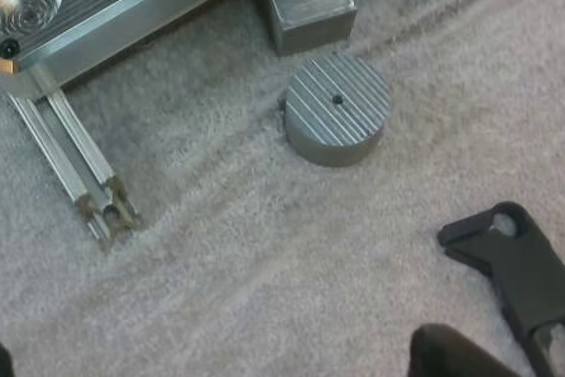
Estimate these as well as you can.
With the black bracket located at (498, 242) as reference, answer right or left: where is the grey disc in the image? Left
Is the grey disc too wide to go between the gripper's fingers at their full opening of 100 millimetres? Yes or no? No
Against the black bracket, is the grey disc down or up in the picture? Up
